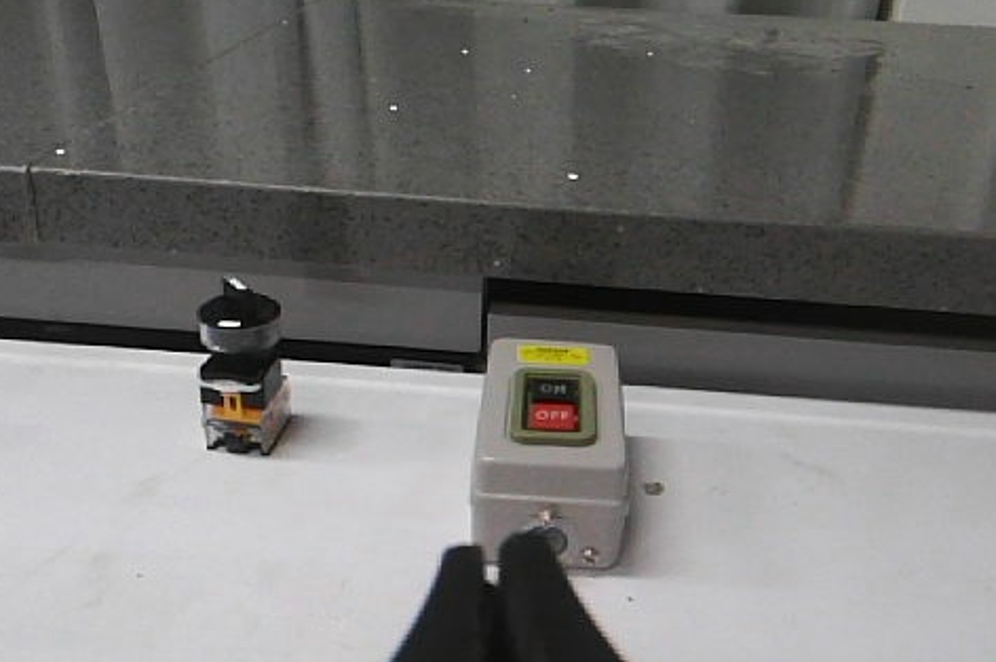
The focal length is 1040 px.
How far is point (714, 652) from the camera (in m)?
0.366
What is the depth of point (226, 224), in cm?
50.7
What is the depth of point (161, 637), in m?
0.360
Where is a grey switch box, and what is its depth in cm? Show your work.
Location: (551, 466)
Opposite edges: (475, 448), (625, 458)
Apparent span = sqrt((625 - 475)**2 + (458 - 448)**2) = 150 px
Real span ~ 5.5 cm
Distance from the camera = focal length * real span / apparent span = 1040 * 5.5 / 150 = 38.1 cm
